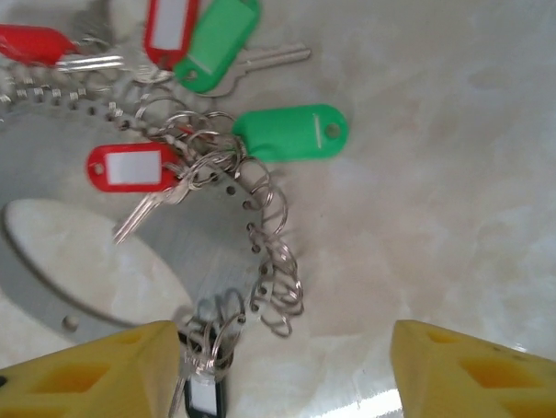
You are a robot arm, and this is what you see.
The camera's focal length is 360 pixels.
With zero at the image's left edge, would a horizontal ruler reading at the red tag seen at column 27, row 44 exceed one at the green tag seen at column 312, row 132? no
From the camera's view, to sweep the red tag seen at column 27, row 44 away from the gripper, do you sweep to the left? yes
To drop the red-tagged key seen at column 174, row 5 out of the shot soonest, which way should the camera pan, right or left? right
If a loop walks image rows from top to bottom, which of the green tag seen at column 312, row 132 or the red tag seen at column 27, row 44 does it hit first? the red tag
If the camera had to face away from the red-tagged key seen at column 174, row 5, which way would it rotate, left or right? right
